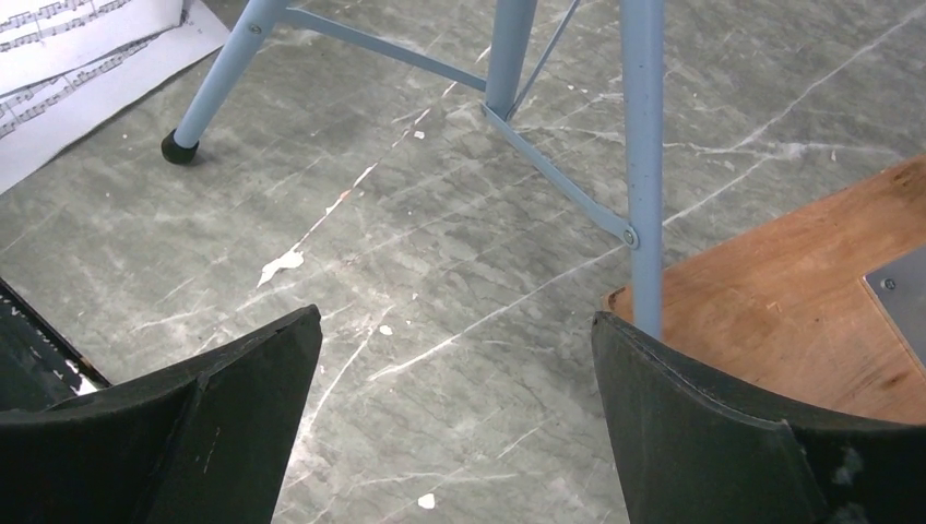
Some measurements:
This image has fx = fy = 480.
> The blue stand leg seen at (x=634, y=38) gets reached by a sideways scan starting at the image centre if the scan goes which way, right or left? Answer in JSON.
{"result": "right"}
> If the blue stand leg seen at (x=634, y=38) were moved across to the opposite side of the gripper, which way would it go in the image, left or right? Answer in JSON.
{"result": "left"}
